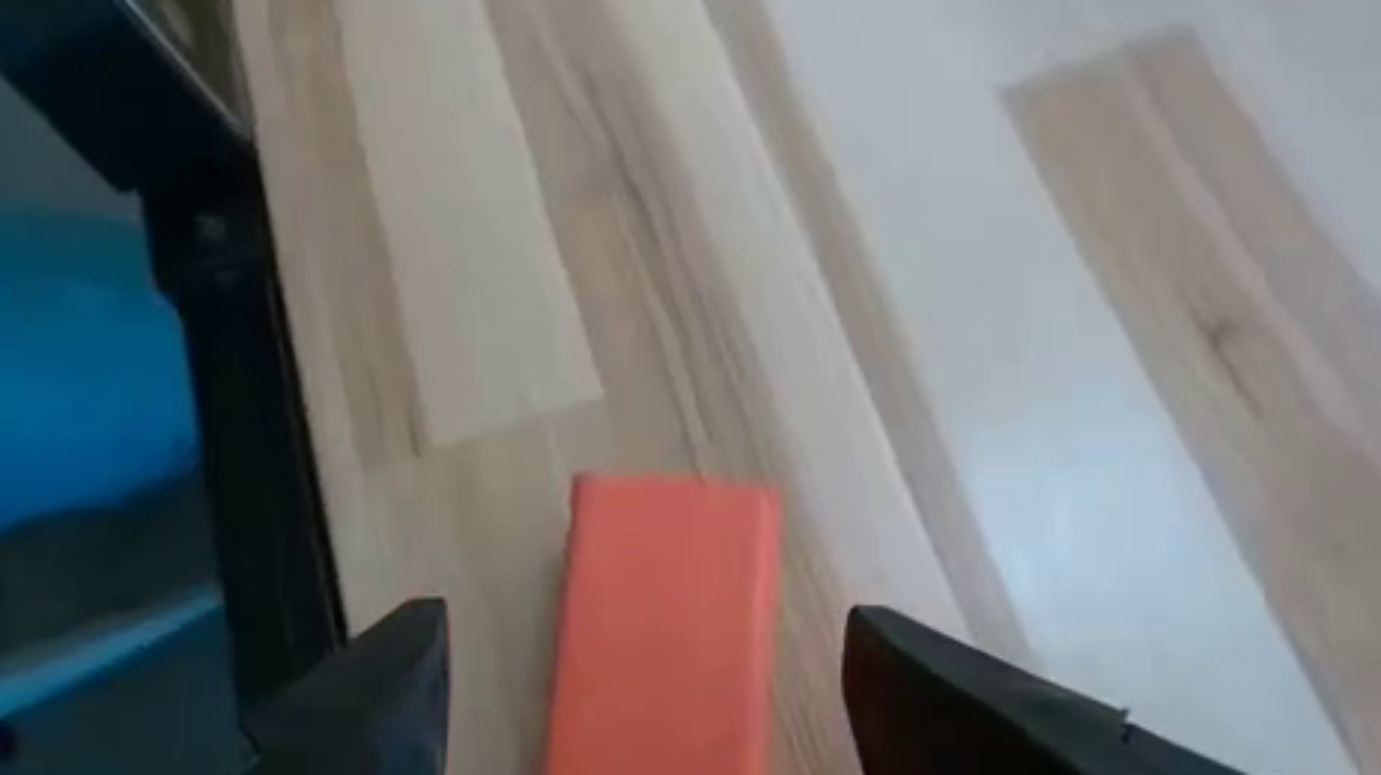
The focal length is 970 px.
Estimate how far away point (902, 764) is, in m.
0.09
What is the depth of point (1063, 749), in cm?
6.8
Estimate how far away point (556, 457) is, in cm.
17.2
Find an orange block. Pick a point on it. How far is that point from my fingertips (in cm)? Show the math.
Where the fingertips would meet: pixel (653, 639), depth ≈ 10.9 cm
Orange block: pixel (639, 660), depth ≈ 13.7 cm
Forward = object depth - fingertip depth = 13.7 - 10.9 = 2.8 cm
Right of the fingertips ≈ 0.1 cm
Down from the fingertips ≈ 0.8 cm
Total distance = √(forward² + right² + down²) = √(2.8² + 0.1² + 0.8²) = 2.9 cm
